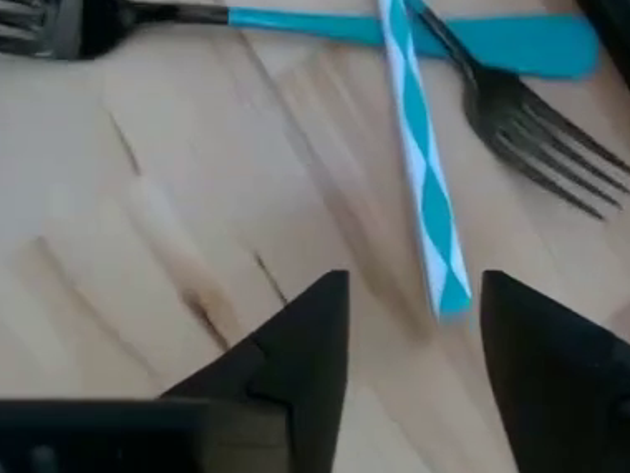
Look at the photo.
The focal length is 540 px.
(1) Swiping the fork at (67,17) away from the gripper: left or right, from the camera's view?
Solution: left
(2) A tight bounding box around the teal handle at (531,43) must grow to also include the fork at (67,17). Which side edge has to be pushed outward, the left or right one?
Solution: left
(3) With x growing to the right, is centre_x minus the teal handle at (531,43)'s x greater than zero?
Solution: no
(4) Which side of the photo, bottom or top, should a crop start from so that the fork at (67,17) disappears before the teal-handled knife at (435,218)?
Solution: top
